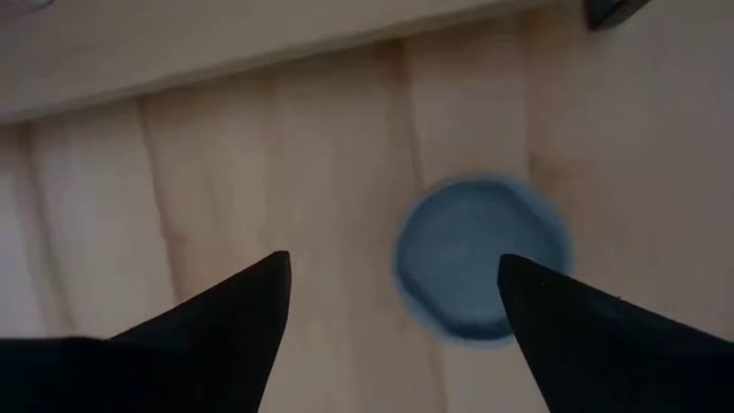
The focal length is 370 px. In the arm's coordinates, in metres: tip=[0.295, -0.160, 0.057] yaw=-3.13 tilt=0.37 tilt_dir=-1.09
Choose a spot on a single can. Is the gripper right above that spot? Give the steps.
Single can: pixel (482, 258)
Where the gripper would land: (413, 254)
Gap right in the picture ≈ 0.027 m
Gap up in the picture ≈ -0.001 m
Picture right, in the arm's axes = (cos(yaw), sin(yaw)) = (cos(-3.13), sin(-3.13)) = (-1.000, -0.012)
Picture up, in the arm's axes = (-sin(yaw), cos(yaw)) = (0.012, -1.000)
Move = gap right × picture right + gap up × picture up = 0.027 × (-1.000, -0.012) + (-0.001) × (0.012, -1.000) = (-0.027, 0.001) m
New position = tip + move = (0.295, -0.160) + (-0.027, 0.001) = (0.268, -0.159) m
Length of the move = √((-0.027)² + 0.001²) = 0.027 m
Lined up (within 0.02 m)? 0.027 ≥ 0.02, so no
